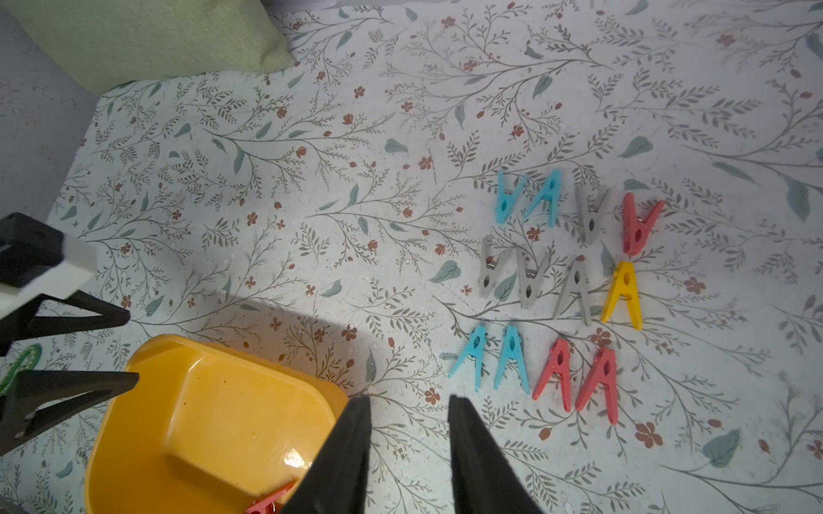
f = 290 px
Would tapping the yellow clothespin near (624,284) from the left move it closer to the middle of the image?
No.
A crop window starts centred on the image; to move it farther from the red plastic A-shaped clothespin near (558,356), should it slide right or left?
Left.
